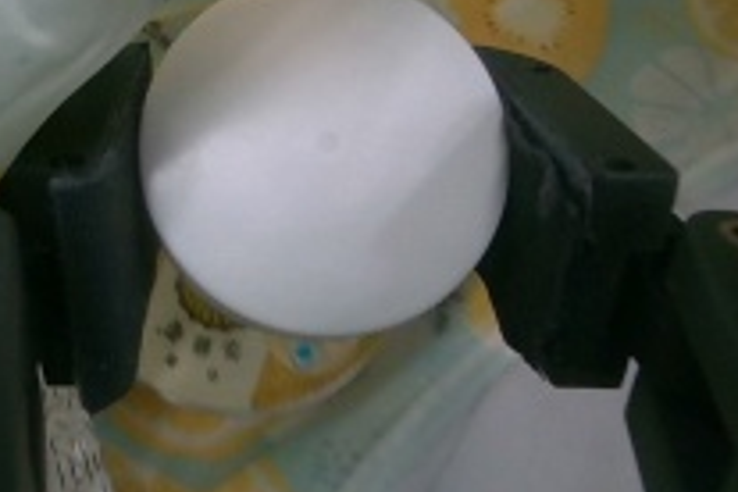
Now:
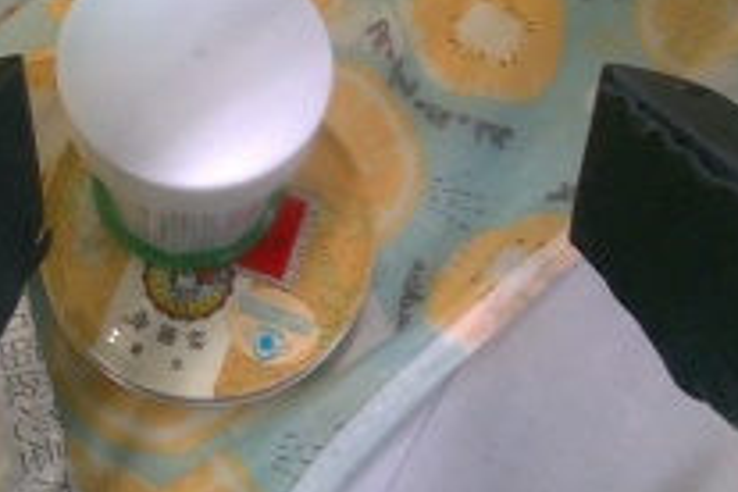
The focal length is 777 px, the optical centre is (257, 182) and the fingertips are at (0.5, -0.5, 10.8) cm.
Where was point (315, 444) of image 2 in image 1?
[354, 453]
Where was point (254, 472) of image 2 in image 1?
[293, 481]
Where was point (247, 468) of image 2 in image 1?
[286, 477]
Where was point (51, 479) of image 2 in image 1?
out of view
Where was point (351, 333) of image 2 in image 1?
[389, 341]
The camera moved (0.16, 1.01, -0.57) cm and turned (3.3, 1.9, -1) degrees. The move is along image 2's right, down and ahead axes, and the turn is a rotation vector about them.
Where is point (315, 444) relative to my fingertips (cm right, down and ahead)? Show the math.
Match in image 1: (354, 453)
Lens distortion: small
Without the rotation = (354, 453) rotated by (-3.3, -1.9, 1) degrees = (325, 505)
Disparity in y = 505 - 444 = 61 px
Pixels from centre = 505 - 182 = 323 px
Depth = (focal length × move down - pixels from centre × move ahead) / disparity = (777 × 1.01 - 323 × (-0.57)) / 61 = (784.77 - (-184.11)) / 61 = 968.88 / 61 = 15.9 cm
Right of the camera = (x - centre x) × depth / focal length = (315 - 257) × 15.9 / 777 = 1.2 cm
Down from the camera = (y - centre y) × depth / focal length = (444 - 182) × 15.9 / 777 = 5.4 cm
Offset = (right, down, depth) - fingertips = (1.2, 5.4, 15.9) - (0.5, -0.5, 10.8) = (0.7, 5.9, 5.1) cm
Would the fingertips close on that exact spot? no
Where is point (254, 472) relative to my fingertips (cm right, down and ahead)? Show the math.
Match in image 1: (293, 481)
Lens distortion: small
Without the rotation = (293, 481) rotated by (-3.3, -1.9, 1) degrees = (262, 534)
Disparity in y = 534 - 472 = 62 px
Pixels from centre = 534 - 182 = 352 px
Depth = (focal length × move down - pixels from centre × move ahead) / disparity = (777 × 1.01 - 352 × (-0.57)) / 62 = (784.77 - (-200.64)) / 62 = 985.41 / 62 = 15.9 cm
Right of the camera = (x - centre x) × depth / focal length = (254 - 257) × 15.9 / 777 = -0.1 cm
Down from the camera = (y - centre y) × depth / focal length = (472 - 182) × 15.9 / 777 = 5.9 cm
Offset = (right, down, depth) - fingertips = (-0.1, 5.9, 15.9) - (0.5, -0.5, 10.8) = (-0.6, 6.4, 5.1) cm
Would the fingertips close on that exact spot? no
